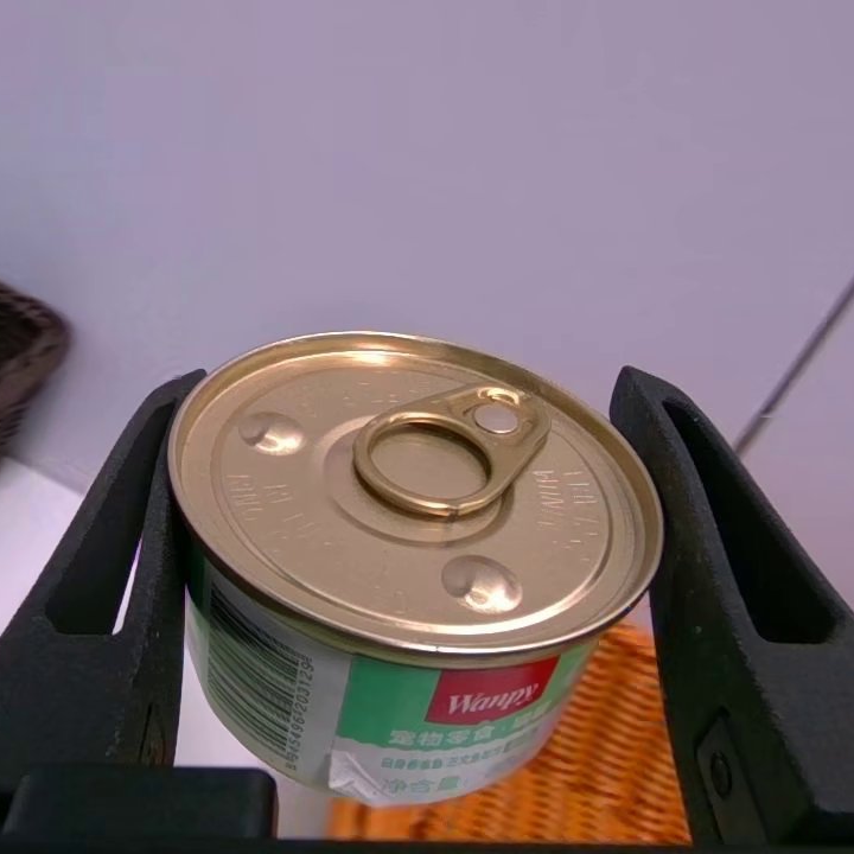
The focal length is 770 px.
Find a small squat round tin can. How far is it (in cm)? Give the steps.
Pixel: (420, 505)
Endpoints: (190, 588), (661, 536)
Size in pixels = sqrt((661 - 190)^2 + (588 - 536)^2) = 474 px
True size: about 5.8 cm
Distance from the camera = focal length * true size / size in pixels = 770 * 5.8 / 474 = 9.4 cm
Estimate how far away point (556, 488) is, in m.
0.10
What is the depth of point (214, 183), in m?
0.33
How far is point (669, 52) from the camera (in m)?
0.25
